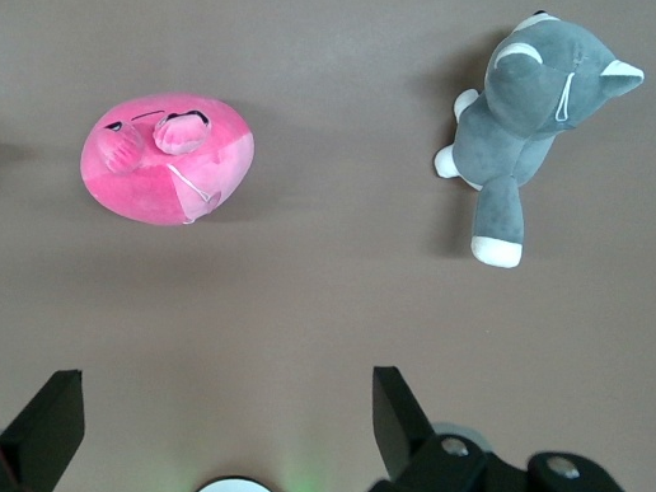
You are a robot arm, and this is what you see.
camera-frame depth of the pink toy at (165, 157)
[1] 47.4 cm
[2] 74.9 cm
1
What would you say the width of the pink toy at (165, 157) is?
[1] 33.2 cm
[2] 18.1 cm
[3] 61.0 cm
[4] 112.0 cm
2
